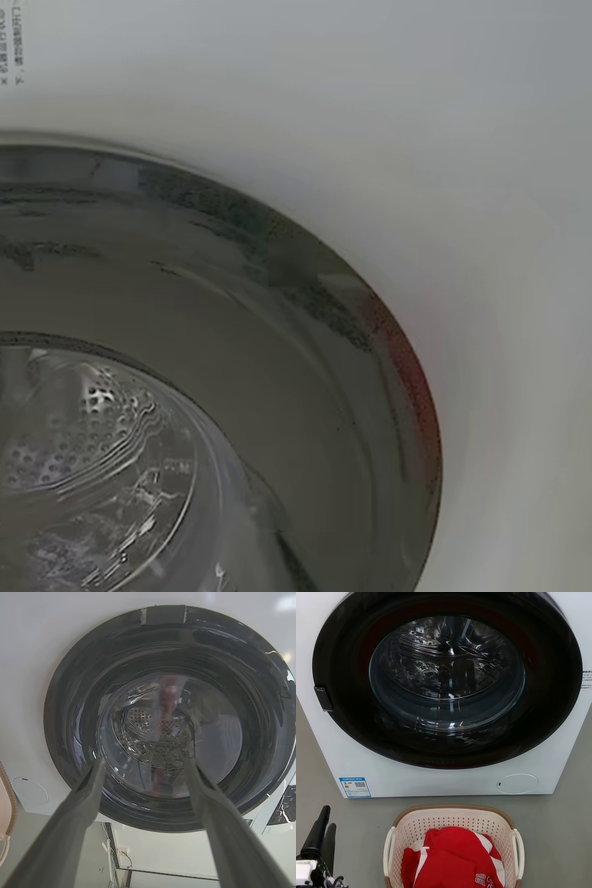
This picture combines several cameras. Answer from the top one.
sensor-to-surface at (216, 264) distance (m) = 0.278
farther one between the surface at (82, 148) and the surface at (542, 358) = surface at (542, 358)
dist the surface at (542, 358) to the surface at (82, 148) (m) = 0.254
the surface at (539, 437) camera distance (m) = 0.429
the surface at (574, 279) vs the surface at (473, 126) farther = surface at (574, 279)
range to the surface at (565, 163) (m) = 0.361
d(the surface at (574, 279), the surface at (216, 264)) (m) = 0.189
